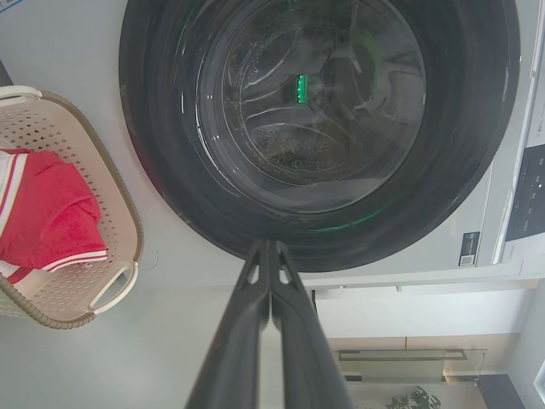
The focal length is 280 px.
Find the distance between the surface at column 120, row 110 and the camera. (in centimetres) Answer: About 41.5 cm
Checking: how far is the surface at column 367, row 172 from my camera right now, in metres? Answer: About 0.413 m
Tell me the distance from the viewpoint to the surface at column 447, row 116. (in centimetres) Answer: About 34.6 cm
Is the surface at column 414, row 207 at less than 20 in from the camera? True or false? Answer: True
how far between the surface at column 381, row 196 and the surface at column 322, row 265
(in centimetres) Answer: About 13.3 cm
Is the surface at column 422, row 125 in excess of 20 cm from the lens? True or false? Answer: True
